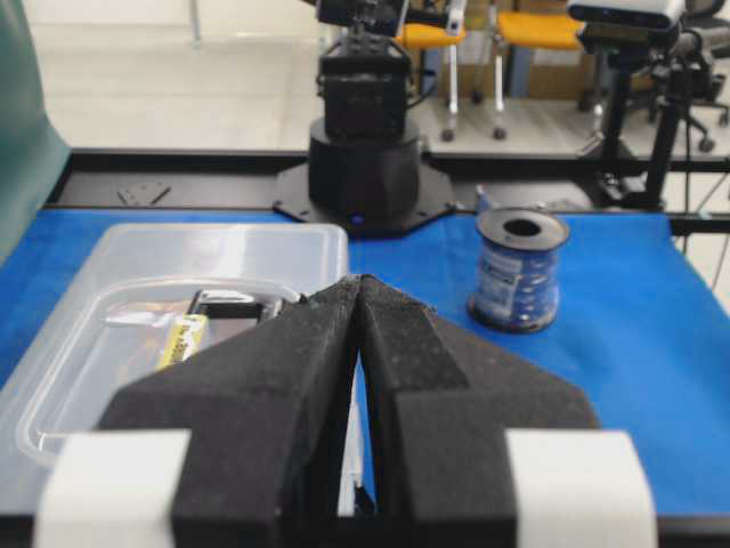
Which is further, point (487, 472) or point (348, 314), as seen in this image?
point (348, 314)

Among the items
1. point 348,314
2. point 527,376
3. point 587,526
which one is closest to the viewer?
point 587,526

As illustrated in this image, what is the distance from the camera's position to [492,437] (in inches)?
3.10

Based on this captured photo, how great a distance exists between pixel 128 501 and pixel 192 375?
0.026 meters

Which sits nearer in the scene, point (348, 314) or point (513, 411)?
point (513, 411)

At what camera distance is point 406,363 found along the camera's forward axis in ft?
0.338

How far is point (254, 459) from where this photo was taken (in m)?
0.077

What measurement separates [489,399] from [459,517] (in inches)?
0.77

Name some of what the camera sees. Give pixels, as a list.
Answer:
- tool box (205, 257)

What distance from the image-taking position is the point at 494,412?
3.31 inches

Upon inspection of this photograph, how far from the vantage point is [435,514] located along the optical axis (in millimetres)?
72

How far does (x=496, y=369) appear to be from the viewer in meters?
0.100

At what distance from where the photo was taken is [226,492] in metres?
0.073

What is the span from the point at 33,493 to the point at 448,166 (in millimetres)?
644

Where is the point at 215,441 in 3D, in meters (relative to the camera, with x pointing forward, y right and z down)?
(0.079, -0.015, 0.019)

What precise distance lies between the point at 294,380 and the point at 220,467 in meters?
0.022

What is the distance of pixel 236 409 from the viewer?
0.086 m

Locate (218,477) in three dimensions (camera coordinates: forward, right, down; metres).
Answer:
(0.075, -0.014, 0.021)
